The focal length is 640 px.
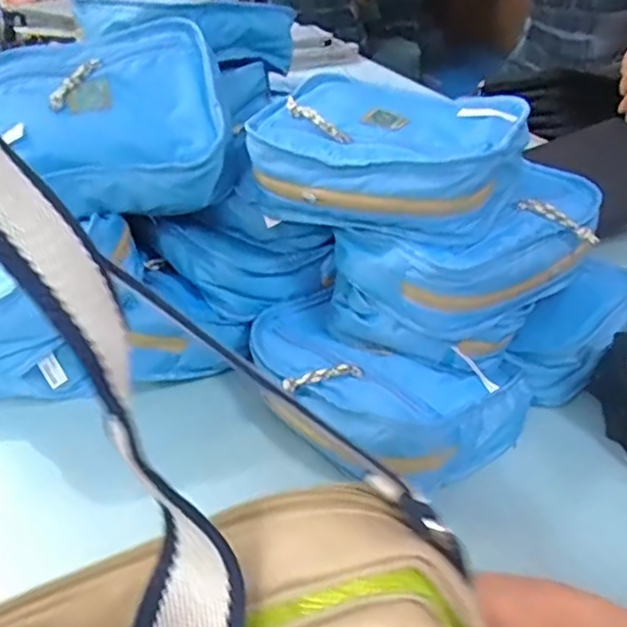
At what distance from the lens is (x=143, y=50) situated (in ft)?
1.92

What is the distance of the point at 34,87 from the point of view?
1.853 ft

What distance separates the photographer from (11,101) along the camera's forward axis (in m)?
0.56

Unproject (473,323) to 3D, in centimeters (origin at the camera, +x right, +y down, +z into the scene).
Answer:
(13.0, 0.8, 52.1)

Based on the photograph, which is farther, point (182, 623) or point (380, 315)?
point (380, 315)

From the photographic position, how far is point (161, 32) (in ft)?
1.95

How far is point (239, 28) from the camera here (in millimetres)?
665

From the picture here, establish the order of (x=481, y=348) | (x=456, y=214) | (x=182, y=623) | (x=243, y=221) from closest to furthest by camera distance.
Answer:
(x=182, y=623) < (x=456, y=214) < (x=481, y=348) < (x=243, y=221)

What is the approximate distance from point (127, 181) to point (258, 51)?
253 mm

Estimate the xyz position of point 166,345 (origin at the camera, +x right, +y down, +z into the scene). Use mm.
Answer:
(-128, 28, 560)

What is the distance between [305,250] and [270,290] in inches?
2.16

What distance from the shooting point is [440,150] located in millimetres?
496

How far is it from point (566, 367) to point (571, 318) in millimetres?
77

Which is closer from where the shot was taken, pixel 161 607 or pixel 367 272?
pixel 161 607

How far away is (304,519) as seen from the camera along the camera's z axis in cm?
21.4

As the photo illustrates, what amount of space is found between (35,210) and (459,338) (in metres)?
0.41

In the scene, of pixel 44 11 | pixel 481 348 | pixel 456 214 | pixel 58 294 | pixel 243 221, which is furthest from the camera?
pixel 44 11

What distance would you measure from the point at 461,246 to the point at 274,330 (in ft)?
0.60

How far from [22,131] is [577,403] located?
532mm

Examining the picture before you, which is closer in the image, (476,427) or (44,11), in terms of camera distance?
(476,427)

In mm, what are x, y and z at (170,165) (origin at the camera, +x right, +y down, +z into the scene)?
(-120, -125, 544)

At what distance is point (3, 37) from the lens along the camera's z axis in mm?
1036

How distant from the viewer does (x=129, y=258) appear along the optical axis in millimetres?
565
